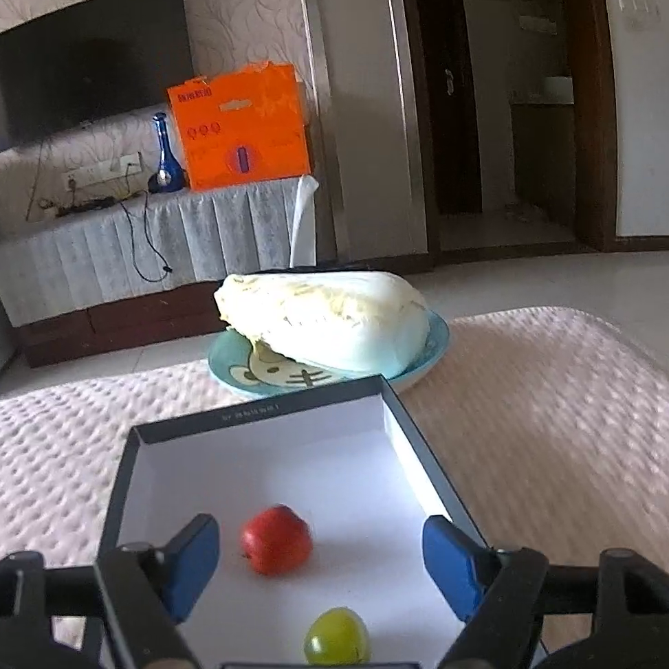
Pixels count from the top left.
* **nearer to lens (the cabbage / the small green fruit located at (337,638)):** The small green fruit
* **the red fruit located at (277,540) real width:** 36 mm
* **measured distance the small green fruit located at (337,638) to the cabbage located at (327,322):** 251 mm
* **the red fruit located at (277,540) depth from viewpoint:** 245 mm
